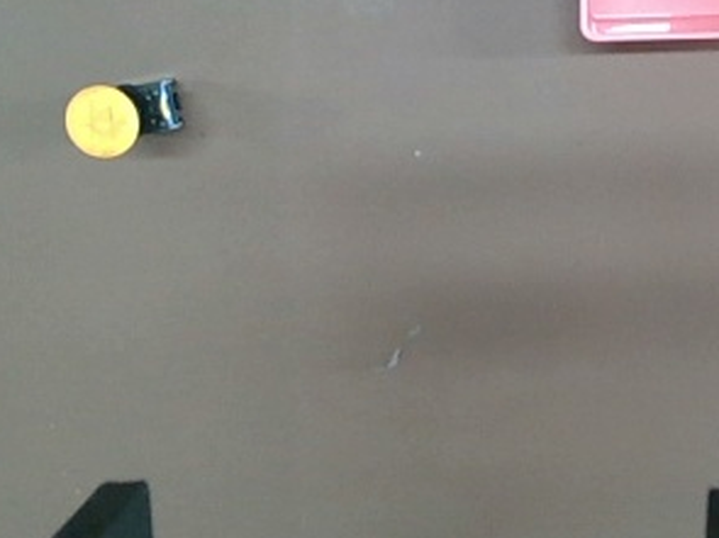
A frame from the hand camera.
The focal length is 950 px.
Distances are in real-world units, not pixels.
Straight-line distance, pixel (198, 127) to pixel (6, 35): 12.9 cm.
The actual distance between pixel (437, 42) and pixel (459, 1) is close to 2.8 cm.
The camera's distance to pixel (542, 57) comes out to 55.1 cm.
